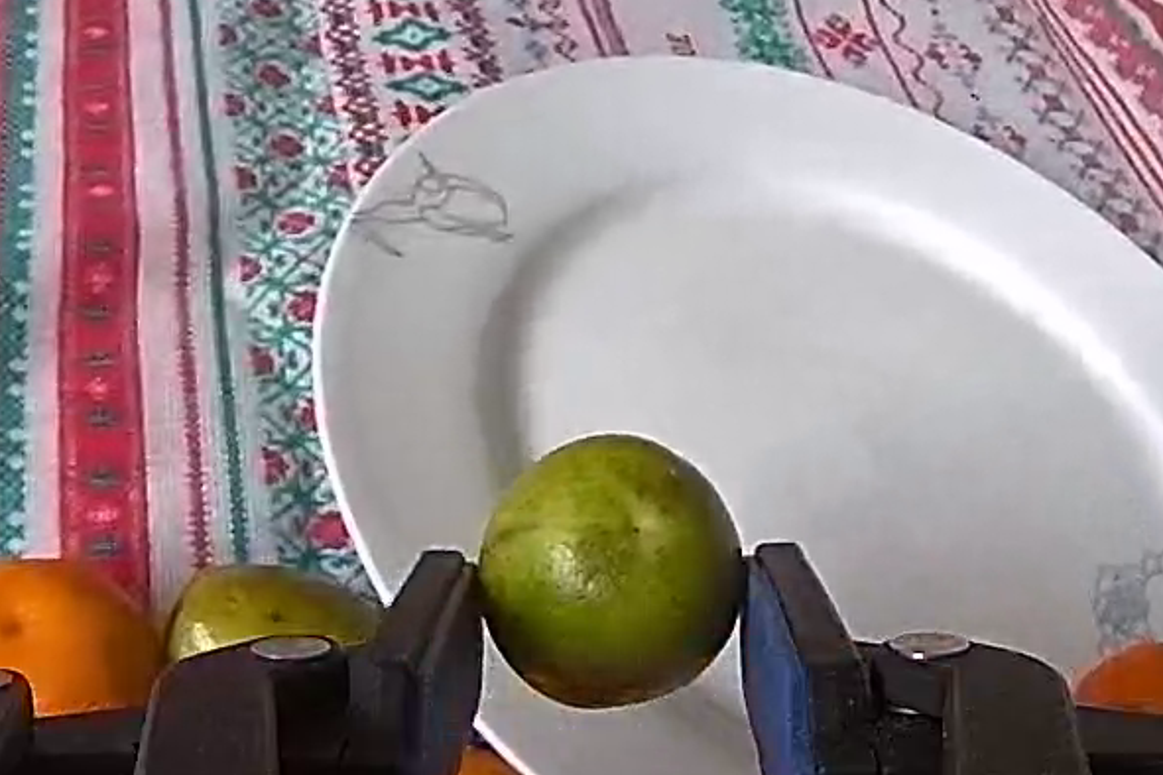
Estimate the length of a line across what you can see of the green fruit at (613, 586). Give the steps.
Real size ~ 2.7 cm
Opposite edges: (584, 440), (636, 700)
Apparent size = sqrt((636 - 584)**2 + (700 - 440)**2) = 265 px
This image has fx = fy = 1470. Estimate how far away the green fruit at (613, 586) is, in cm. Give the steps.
Distance = focal length * real size / apparent size = 1470 * 2.7 / 265 = 15.0 cm
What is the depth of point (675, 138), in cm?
31.0
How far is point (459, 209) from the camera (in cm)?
26.8
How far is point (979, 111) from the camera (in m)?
0.373
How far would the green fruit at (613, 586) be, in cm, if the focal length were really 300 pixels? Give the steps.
Distance = focal length * real size / apparent size = 300 * 2.7 / 265 = 3.1 cm
